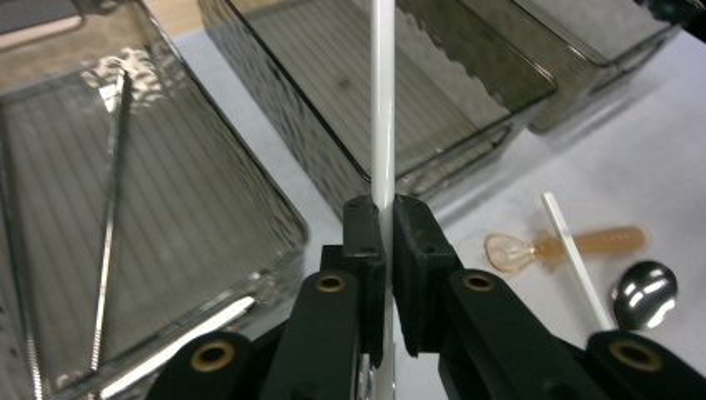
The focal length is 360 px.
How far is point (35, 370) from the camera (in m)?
0.190
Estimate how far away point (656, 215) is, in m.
0.285
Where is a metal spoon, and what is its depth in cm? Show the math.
Position in the image: (643, 295)
Edges: (644, 262), (644, 327)
Apparent size = 327 - 262 = 65 px
Actual size ≈ 4.2 cm
Distance from the camera = focal length × actual size / apparent size = 360 × 4.2 / 65 = 23.3 cm
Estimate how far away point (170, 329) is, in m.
0.138
